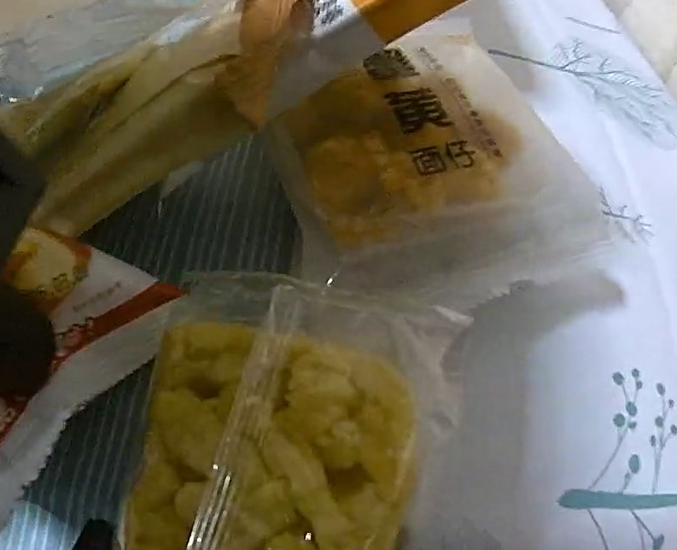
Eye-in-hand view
- camera distance difference point (626, 498) vs point (142, 505): 5 cm
- est. distance the square yellow snack packet at (405, 165) to point (288, 155): 3 cm
- the square yellow snack packet at (405, 165) distance from viewpoint: 14 cm
